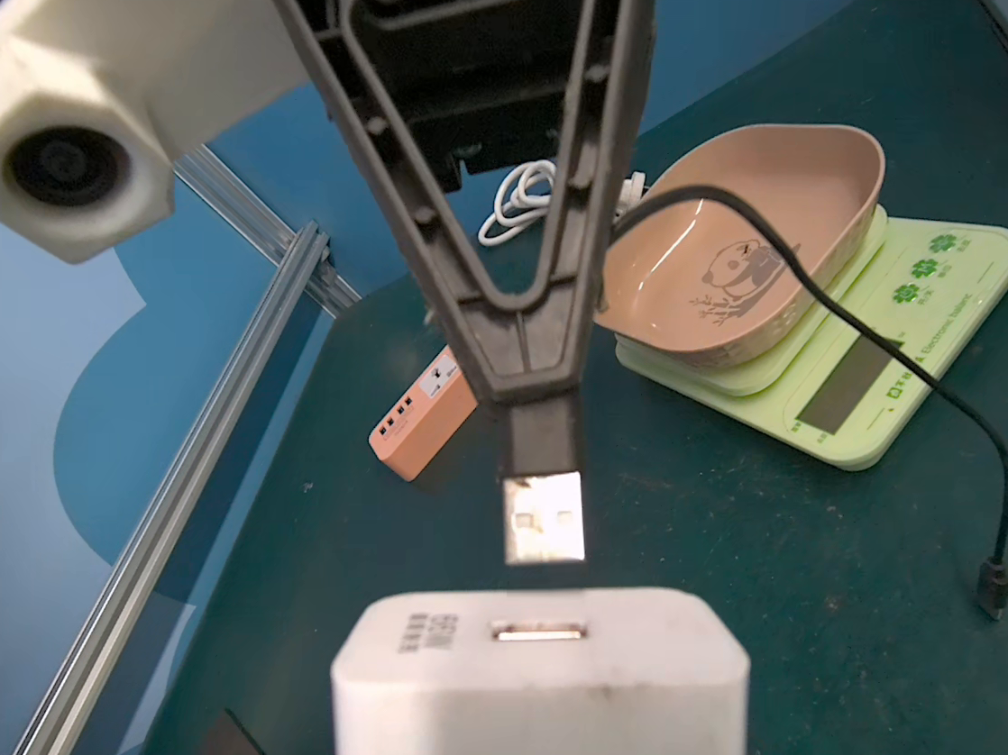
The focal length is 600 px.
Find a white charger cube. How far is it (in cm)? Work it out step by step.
Pixel: (541, 719)
Opposite edges: (336, 748), (745, 748)
Span in the image = 745 - 336 = 409 px
True span ≈ 4.4 cm
Distance = focal length * true span / span in the image = 600 * 4.4 / 409 = 6.5 cm
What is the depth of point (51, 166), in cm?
11.5
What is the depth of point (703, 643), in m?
0.07
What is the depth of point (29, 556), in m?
0.49
